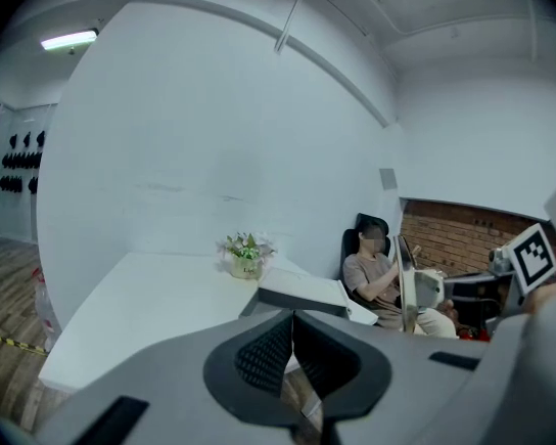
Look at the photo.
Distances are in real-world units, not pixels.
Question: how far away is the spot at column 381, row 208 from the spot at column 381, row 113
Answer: 97 cm

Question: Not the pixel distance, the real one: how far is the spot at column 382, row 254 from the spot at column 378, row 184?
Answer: 71 cm

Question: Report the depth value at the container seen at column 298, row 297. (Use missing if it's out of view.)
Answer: 37 cm

